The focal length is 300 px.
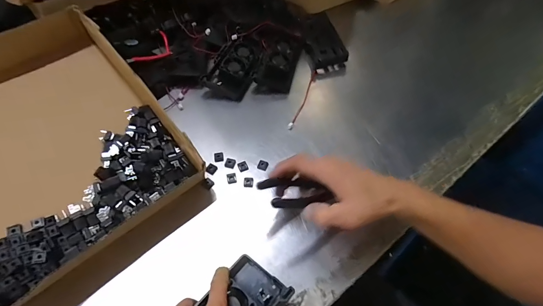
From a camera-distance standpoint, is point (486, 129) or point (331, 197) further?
point (486, 129)

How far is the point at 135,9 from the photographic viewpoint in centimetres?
54.5

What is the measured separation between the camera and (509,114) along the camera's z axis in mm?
491

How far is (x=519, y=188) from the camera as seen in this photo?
986 mm

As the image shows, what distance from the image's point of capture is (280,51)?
533 millimetres

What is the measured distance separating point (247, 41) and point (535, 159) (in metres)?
1.01

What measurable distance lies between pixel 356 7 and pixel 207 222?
0.58 m

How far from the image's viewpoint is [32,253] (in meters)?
0.35

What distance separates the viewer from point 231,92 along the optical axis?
1.658ft

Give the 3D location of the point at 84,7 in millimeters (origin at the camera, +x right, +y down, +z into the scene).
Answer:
(-316, -244, 514)

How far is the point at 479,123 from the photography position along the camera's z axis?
1.567 ft

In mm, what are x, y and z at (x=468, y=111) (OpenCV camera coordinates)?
(324, -67, 490)

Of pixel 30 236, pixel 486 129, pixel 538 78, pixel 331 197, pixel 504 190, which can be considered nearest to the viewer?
pixel 331 197

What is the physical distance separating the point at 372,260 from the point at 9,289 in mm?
409

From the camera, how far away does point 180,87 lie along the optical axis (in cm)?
51.6

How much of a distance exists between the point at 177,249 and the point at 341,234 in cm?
20.9

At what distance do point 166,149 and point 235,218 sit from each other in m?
0.13

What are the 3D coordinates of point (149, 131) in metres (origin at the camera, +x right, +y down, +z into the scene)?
(-0.170, -0.029, 0.421)

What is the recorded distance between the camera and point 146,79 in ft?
1.66

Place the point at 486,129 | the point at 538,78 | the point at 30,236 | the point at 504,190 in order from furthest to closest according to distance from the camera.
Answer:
1. the point at 504,190
2. the point at 538,78
3. the point at 486,129
4. the point at 30,236

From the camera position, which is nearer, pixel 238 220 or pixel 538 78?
pixel 238 220

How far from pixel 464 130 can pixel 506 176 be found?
2.478 feet

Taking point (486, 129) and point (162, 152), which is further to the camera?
point (486, 129)
